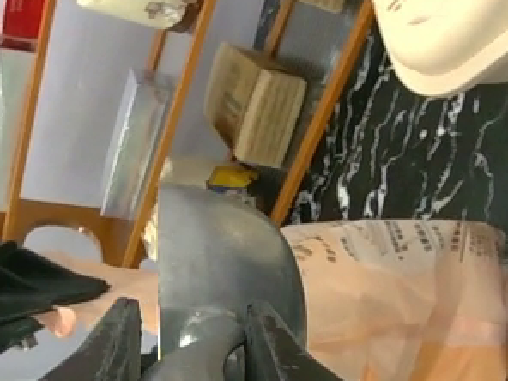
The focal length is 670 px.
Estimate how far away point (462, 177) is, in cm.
50.2
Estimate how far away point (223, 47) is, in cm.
79.0
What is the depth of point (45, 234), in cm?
96.0
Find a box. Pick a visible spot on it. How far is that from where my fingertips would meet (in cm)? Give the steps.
Where the fingertips would meet: at (197, 316), depth ≈ 14.9 cm
Box: at (254, 100), depth ≈ 70.3 cm
Ahead = object depth − fingertip depth = 70.3 − 14.9 = 55.4 cm
Right of the fingertips ≈ 5.3 cm
Down from the fingertips ≈ -15.3 cm
Total distance = √(ahead² + right² + down²) = √(55.4² + 5.3² + (-15.3)²) = 57.7 cm
